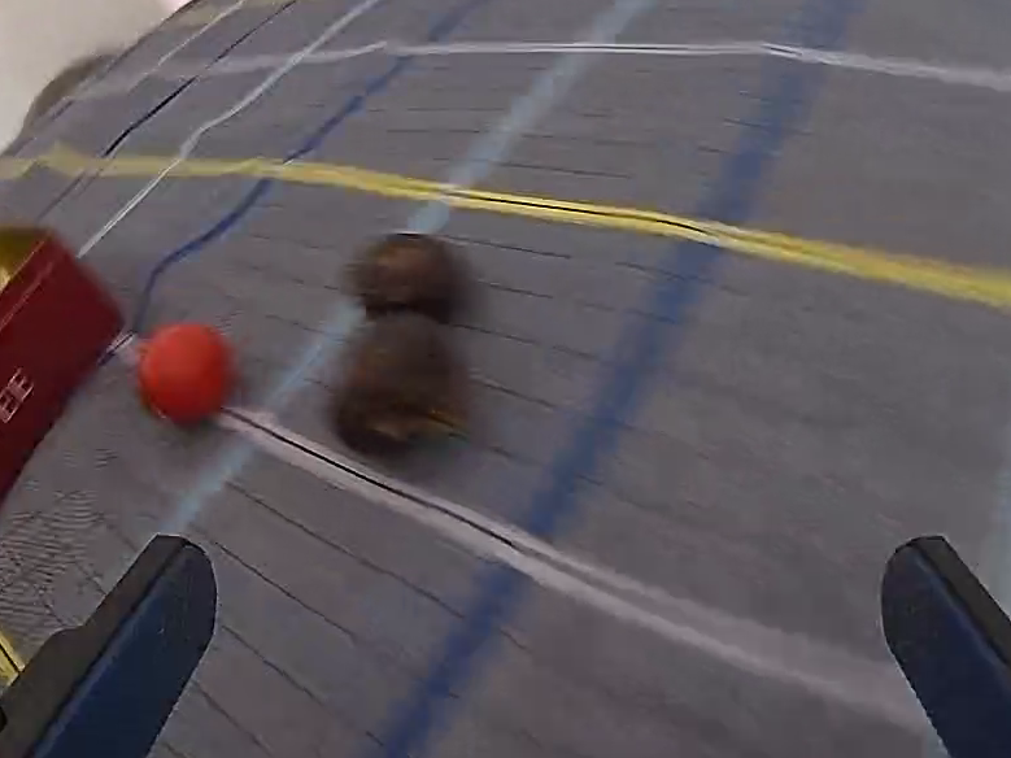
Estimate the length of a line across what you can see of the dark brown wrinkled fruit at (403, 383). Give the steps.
Real size ~ 3.2 cm
Opposite edges: (339, 383), (465, 383)
Apparent size = 465 - 339 = 126 px
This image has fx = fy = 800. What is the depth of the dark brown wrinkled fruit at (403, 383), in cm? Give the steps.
Distance = focal length * real size / apparent size = 800 * 3.2 / 126 = 20.3 cm
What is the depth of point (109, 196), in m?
0.401
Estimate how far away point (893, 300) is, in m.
0.193
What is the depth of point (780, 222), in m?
0.226
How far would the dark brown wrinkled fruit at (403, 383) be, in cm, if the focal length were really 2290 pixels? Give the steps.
Distance = focal length * real size / apparent size = 2290 * 3.2 / 126 = 58.2 cm
